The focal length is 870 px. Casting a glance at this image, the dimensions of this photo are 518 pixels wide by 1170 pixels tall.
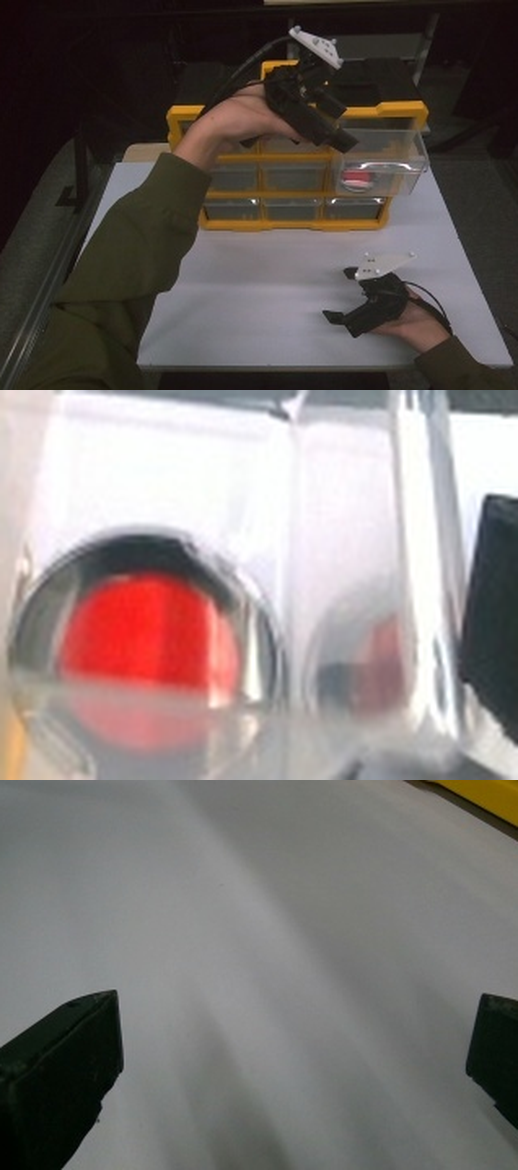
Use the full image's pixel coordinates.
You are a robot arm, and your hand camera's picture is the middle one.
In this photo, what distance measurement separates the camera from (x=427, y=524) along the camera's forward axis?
5.60 inches

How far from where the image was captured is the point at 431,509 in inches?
5.66

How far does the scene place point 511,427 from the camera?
1.747 feet

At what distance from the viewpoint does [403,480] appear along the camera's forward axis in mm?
147

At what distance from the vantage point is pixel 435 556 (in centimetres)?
13.9

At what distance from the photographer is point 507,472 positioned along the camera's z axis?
517 millimetres

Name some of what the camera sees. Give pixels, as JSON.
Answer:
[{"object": "disc", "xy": [150, 640]}]
